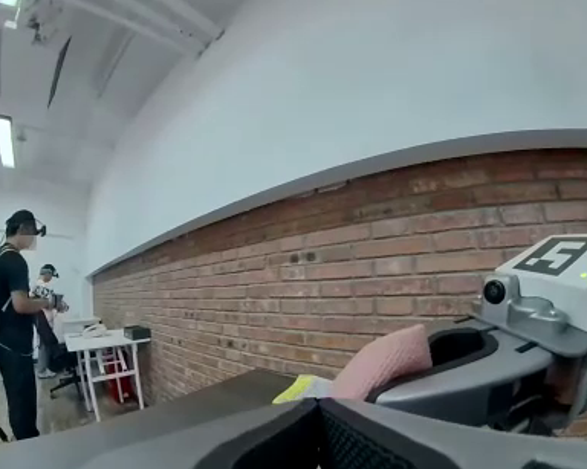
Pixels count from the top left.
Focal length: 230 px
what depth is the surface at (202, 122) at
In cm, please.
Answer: 123.0 cm
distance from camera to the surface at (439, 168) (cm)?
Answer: 60.6 cm
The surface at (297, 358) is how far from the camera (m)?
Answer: 0.764 m
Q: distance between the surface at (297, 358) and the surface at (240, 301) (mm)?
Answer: 369 mm
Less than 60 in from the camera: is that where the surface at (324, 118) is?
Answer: Yes
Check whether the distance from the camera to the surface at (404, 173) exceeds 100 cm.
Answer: No
